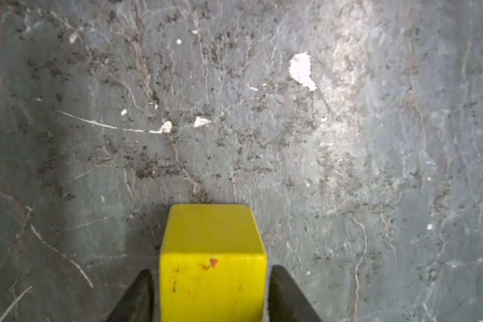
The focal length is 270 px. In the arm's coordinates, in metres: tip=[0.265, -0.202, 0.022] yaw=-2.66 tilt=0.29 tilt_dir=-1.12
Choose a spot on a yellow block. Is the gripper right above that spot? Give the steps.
Yellow block: at (212, 296)
Going straight down, the gripper lands at: (211, 286)
Error right in the image ≈ 0.000 m
Error up in the image ≈ 0.013 m (measured in the arm's xy plane; from this camera angle, the point appears below the landing spot)
Image right, in the arm's axes = (cos(yaw), sin(yaw)) = (cos(-2.66), sin(-2.66)) = (-0.886, -0.463)
Image up, in the arm's axes = (-sin(yaw), cos(yaw)) = (0.463, -0.886)
Move = error right × image right + error up × image up = 0.000 × (-0.886, -0.463) + 0.013 × (0.463, -0.886) = (0.006, -0.012) m
Target = tip + move = (0.265, -0.202) + (0.006, -0.012) = (0.271, -0.214) m
Distance to move = √(0.006² + (-0.012)²) = 0.013 m
Lined up (within 0.02 m)? 0.013 < 0.02, so yes
